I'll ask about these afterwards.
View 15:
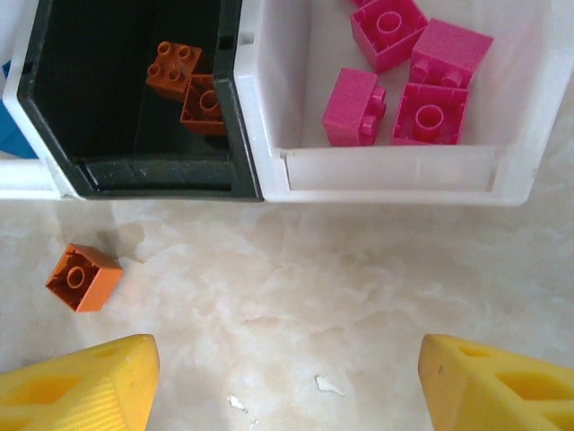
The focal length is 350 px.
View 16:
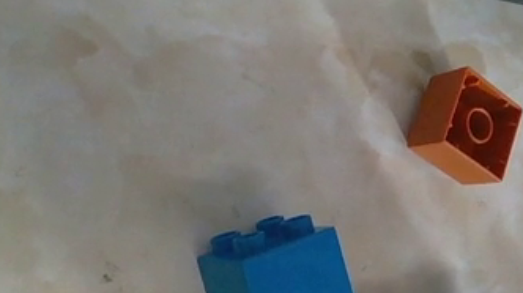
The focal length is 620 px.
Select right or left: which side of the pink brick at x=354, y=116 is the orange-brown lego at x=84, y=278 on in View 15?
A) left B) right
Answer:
A) left
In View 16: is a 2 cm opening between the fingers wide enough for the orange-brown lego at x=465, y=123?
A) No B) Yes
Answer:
A) No
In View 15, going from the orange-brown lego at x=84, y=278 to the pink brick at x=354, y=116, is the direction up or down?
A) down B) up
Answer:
B) up
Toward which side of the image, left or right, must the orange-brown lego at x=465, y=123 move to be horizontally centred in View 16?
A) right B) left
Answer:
B) left
